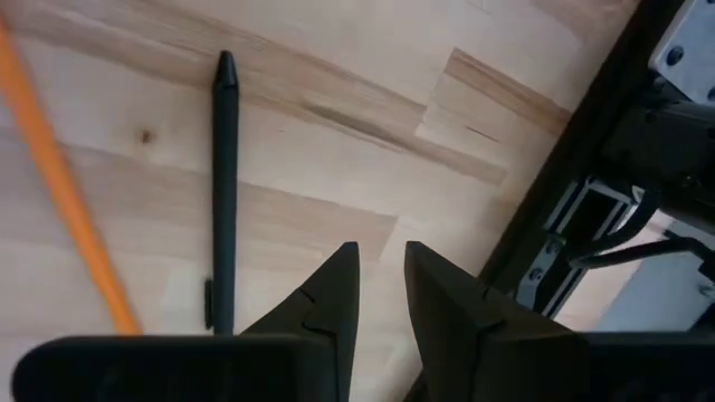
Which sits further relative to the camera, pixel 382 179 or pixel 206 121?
pixel 382 179

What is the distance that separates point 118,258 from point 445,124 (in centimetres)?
15.8

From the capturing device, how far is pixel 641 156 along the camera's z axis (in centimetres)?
17.5

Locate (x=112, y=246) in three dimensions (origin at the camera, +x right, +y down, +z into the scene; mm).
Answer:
(-100, 19, 147)

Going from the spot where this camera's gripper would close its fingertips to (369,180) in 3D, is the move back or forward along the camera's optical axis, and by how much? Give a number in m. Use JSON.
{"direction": "forward", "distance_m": 0.068}

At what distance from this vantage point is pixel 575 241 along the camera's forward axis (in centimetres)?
23.1

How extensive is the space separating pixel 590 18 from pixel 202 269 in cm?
22.5

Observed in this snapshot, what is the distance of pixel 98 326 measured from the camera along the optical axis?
16.2 cm

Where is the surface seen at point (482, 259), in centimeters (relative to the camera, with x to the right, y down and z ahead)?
(8.2, 4.0, 23.6)

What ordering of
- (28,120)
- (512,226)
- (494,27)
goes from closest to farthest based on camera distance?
(28,120), (494,27), (512,226)

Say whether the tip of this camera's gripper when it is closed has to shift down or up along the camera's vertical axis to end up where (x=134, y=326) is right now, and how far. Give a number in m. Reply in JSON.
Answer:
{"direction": "down", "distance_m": 0.041}

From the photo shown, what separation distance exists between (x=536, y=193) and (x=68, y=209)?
0.232 m

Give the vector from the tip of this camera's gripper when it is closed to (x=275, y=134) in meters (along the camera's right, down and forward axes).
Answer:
(-0.044, -0.045, 0.041)

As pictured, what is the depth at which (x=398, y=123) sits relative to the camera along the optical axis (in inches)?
6.64

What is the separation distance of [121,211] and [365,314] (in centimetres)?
14.2

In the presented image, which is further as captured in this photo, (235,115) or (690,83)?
(690,83)

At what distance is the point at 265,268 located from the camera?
0.179m

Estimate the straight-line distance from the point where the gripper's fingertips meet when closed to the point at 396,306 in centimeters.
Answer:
13.0

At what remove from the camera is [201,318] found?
0.591 ft

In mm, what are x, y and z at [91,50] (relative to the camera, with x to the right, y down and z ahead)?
(-86, -48, 116)

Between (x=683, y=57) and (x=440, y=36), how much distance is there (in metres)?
0.129

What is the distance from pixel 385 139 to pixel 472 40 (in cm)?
5.8

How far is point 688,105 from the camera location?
6.21 inches

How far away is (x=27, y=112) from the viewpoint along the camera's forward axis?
11.7 cm

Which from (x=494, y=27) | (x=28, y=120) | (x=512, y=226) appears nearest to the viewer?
(x=28, y=120)

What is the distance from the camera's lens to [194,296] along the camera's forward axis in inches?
6.77
